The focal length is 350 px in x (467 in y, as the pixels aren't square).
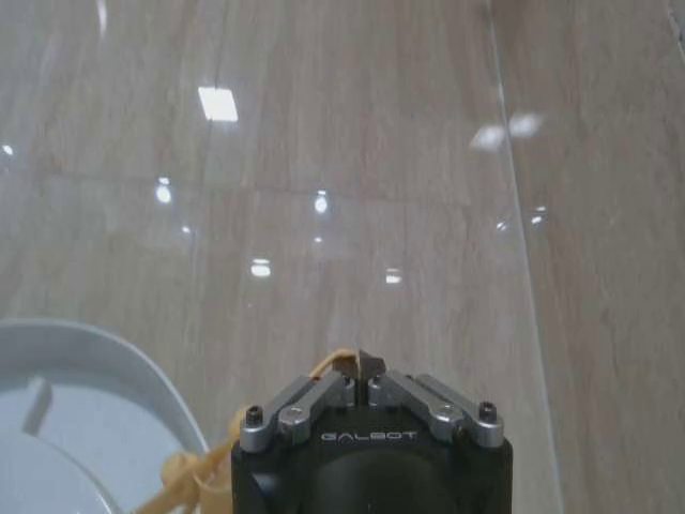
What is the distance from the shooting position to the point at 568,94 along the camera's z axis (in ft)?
1.481

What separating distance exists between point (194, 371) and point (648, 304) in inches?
19.76

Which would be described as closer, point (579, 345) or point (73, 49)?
point (579, 345)

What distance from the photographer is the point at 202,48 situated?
57.3cm

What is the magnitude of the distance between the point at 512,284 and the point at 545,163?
0.137 m

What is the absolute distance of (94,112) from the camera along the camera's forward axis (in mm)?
528

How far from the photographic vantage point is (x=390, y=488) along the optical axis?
107mm

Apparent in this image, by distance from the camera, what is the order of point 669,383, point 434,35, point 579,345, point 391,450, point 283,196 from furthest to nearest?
point 434,35 → point 283,196 → point 579,345 → point 669,383 → point 391,450

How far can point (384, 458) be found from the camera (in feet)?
0.380

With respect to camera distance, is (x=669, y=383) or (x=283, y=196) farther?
(x=283, y=196)

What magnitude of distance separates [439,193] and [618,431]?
0.314 meters

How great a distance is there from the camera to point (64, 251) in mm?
466

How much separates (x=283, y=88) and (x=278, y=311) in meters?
0.282

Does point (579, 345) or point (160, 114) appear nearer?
point (579, 345)

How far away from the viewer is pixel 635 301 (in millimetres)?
344

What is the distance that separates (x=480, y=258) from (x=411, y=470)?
444 mm

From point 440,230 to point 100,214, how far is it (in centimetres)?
49.2

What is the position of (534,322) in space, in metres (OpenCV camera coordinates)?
(0.273, 0.067, 0.492)

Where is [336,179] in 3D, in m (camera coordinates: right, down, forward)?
(-0.012, -0.094, 0.532)

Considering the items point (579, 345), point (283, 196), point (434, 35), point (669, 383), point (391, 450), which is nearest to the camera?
point (391, 450)

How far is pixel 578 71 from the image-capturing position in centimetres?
43.7

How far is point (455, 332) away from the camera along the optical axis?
479mm

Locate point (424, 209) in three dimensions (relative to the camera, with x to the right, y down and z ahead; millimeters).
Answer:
(122, -59, 529)
